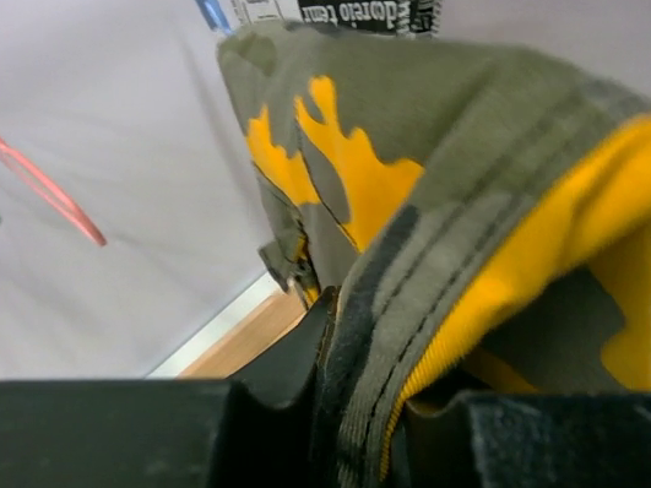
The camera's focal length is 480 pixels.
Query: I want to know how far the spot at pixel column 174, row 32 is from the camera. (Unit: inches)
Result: 25.1
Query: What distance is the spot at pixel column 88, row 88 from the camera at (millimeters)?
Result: 601
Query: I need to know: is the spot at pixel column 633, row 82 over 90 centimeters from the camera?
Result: Nope.
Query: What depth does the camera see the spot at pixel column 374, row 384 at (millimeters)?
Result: 79
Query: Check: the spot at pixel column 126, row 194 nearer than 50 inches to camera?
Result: Yep.
